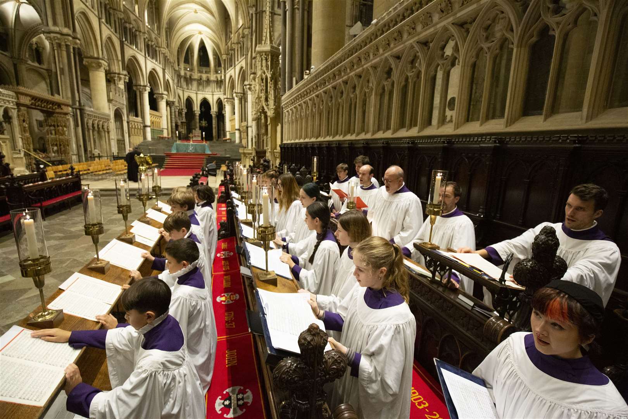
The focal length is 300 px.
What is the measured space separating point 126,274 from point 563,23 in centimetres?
512

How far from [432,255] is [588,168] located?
190 centimetres

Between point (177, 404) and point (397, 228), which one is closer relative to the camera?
point (177, 404)

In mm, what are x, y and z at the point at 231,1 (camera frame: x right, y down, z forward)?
(-9015, -22760, 32469)

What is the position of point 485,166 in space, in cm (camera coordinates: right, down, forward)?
(234, -58, 404)

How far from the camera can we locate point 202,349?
91.5 inches

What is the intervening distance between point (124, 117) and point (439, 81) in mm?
27498

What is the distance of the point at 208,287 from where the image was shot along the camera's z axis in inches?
111

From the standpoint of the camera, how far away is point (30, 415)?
1214 millimetres

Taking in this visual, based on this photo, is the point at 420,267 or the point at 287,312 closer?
the point at 287,312

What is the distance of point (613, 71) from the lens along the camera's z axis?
2.98 m

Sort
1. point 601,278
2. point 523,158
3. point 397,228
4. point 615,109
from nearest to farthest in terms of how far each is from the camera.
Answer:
1. point 601,278
2. point 615,109
3. point 523,158
4. point 397,228

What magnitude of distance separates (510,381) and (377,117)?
6.61 m

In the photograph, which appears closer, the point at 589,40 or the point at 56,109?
the point at 589,40

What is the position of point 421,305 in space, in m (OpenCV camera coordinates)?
(1.01, 0.90, 2.77)

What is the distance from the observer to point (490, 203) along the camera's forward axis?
4051 millimetres

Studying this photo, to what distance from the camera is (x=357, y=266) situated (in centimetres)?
162

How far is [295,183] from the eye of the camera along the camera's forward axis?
14.9 feet

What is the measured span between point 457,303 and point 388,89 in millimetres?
5561

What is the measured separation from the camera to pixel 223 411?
2275 millimetres

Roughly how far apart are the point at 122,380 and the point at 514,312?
2582 millimetres

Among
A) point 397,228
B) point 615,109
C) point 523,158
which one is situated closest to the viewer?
point 615,109

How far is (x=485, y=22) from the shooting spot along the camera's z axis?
4.19 metres
